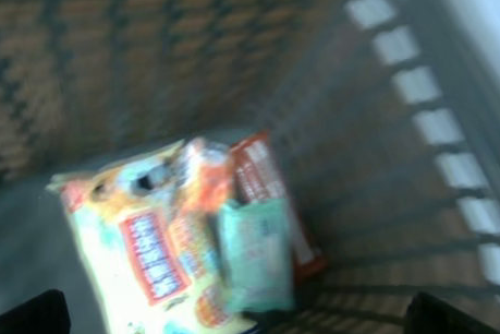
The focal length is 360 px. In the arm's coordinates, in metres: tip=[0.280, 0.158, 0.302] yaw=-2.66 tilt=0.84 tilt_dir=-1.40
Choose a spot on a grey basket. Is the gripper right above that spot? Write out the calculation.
Grey basket: pixel (41, 78)
Spot straight below the gripper: (140, 308)
Offset right in the picture ≈ -0.089 m
Offset up in the picture ≈ 0.145 m
Picture right, in the arm's axes = (cos(yaw), sin(yaw)) = (cos(-2.66), sin(-2.66)) = (-0.886, -0.463)
Picture up, in the arm's axes = (-sin(yaw), cos(yaw)) = (0.463, -0.886)
Move = offset right × picture right + offset up × picture up = -0.089 × (-0.886, -0.463) + 0.145 × (0.463, -0.886) = (0.146, -0.087) m
Goal = tip + move = (0.280, 0.158) + (0.146, -0.087) = (0.426, 0.071) m
Distance to move = √(0.146² + (-0.087)²) = 0.170 m
Lined up (within 0.02 m)? 0.170 ≥ 0.02, so no
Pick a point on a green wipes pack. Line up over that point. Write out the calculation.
Green wipes pack: pixel (255, 227)
Spot straight below the gripper: (140, 308)
Offset right in the picture ≈ 0.112 m
Offset up in the picture ≈ 0.083 m
Picture right, in the arm's axes = (cos(yaw), sin(yaw)) = (cos(-2.66), sin(-2.66)) = (-0.886, -0.463)
Picture up, in the arm's axes = (-sin(yaw), cos(yaw)) = (0.463, -0.886)
Move = offset right × picture right + offset up × picture up = 0.112 × (-0.886, -0.463) + 0.083 × (0.463, -0.886) = (-0.061, -0.125) m
Goal = tip + move = (0.280, 0.158) + (-0.061, -0.125) = (0.219, 0.033) m
Distance to move = √((-0.061)² + (-0.125)²) = 0.139 m
Lined up to begin with (within 0.02 m)? 0.139 ≥ 0.02, so no
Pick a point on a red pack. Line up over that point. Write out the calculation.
Red pack: pixel (257, 175)
Spot straight below the gripper: (140, 308)
Offset right in the picture ≈ 0.121 m
Offset up in the picture ≈ 0.150 m
Picture right, in the arm's axes = (cos(yaw), sin(yaw)) = (cos(-2.66), sin(-2.66)) = (-0.886, -0.463)
Picture up, in the arm's axes = (-sin(yaw), cos(yaw)) = (0.463, -0.886)
Move = offset right × picture right + offset up × picture up = 0.121 × (-0.886, -0.463) + 0.150 × (0.463, -0.886) = (-0.038, -0.189) m
Goal = tip + move = (0.280, 0.158) + (-0.038, -0.189) = (0.242, -0.031) m
Distance to move = √((-0.038)² + (-0.189)²) = 0.193 m
Lined up to begin with (within 0.02 m)? 0.193 ≥ 0.02, so no
